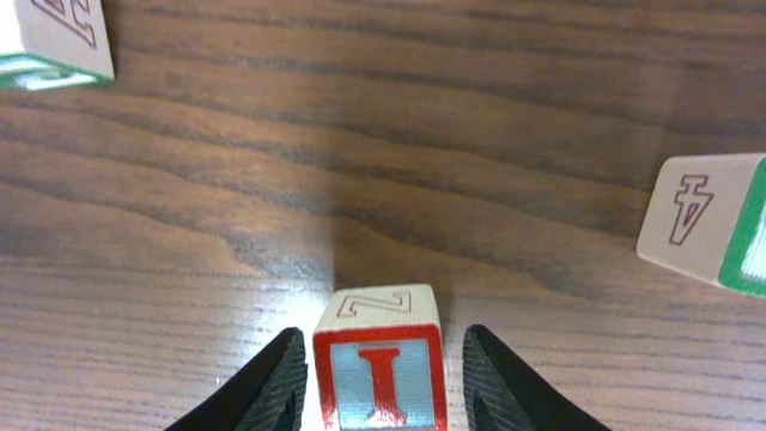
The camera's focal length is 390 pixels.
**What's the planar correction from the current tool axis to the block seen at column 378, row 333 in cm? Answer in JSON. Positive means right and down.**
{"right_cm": 0.0, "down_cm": -0.9}

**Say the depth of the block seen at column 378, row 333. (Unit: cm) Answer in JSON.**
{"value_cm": 8.9}

